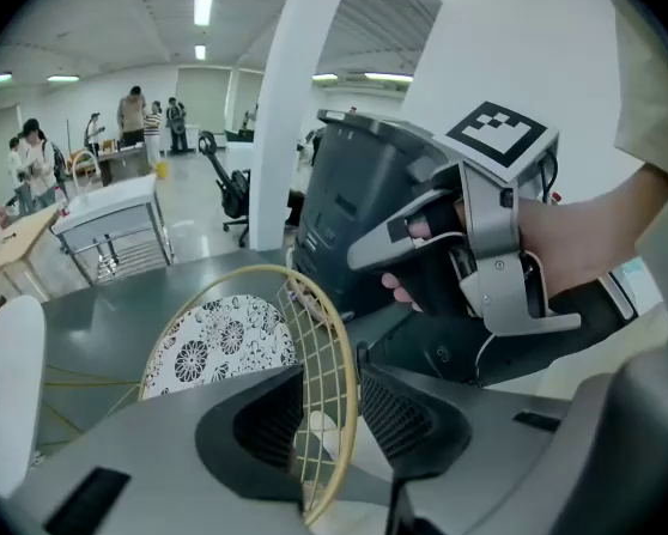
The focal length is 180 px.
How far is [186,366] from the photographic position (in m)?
0.336

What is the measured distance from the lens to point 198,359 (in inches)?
13.99

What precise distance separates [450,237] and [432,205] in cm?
2.7

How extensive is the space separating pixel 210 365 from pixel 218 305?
162 mm

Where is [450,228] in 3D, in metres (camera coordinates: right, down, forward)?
(0.082, -0.029, 0.114)

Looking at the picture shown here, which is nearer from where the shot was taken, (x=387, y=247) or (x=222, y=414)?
(x=222, y=414)

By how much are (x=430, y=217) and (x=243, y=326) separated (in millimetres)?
444

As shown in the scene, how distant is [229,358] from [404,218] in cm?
45.4

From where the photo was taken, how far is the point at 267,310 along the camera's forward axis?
39.7 cm

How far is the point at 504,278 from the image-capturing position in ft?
0.285

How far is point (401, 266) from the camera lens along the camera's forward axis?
15.7 centimetres

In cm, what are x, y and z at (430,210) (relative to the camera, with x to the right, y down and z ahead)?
(7.0, -4.2, 11.9)

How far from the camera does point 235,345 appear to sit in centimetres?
38.0

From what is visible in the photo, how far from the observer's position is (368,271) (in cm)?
16.6

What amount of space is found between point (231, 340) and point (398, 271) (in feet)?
1.385

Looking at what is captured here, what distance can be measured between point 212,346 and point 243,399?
0.454 meters

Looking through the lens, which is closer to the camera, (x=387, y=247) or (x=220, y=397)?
(x=220, y=397)

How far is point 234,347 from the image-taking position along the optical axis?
0.377 meters

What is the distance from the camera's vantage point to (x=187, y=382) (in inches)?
12.32

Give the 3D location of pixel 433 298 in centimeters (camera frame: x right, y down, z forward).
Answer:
(9.0, 2.8, 14.9)
